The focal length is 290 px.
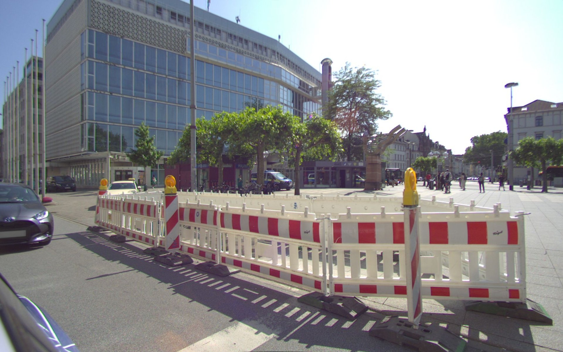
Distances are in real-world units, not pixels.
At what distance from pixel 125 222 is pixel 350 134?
1859 inches

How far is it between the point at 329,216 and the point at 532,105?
8857cm

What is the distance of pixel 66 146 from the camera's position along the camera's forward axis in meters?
45.9

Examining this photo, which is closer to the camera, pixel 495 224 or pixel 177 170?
pixel 495 224

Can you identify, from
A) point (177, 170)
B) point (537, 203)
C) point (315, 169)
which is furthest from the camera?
point (315, 169)

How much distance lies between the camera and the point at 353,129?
181ft

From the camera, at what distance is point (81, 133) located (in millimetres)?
41591

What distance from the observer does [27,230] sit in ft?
22.6

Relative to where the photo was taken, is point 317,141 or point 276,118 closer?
point 276,118

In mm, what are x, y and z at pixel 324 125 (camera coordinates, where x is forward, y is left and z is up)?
(20086, -3257, 3292)

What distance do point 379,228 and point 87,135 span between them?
43.1 metres

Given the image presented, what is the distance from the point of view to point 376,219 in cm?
575

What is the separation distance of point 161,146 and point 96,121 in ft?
30.6

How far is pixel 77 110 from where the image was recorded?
42.5m

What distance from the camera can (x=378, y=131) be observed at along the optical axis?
5091cm

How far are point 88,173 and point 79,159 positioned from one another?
4.79 m

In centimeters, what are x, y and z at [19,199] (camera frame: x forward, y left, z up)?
(849, 747, -69)

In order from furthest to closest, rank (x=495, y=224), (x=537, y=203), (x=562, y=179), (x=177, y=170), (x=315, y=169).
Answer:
(x=562, y=179) > (x=315, y=169) > (x=177, y=170) > (x=537, y=203) > (x=495, y=224)

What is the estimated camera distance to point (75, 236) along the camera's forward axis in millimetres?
8575

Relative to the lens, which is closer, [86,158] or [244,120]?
[244,120]

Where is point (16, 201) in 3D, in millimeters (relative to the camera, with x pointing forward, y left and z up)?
(8425, 7504, -756)

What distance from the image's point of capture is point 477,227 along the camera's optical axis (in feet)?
10.9

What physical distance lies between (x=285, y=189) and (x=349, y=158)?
25.4 m
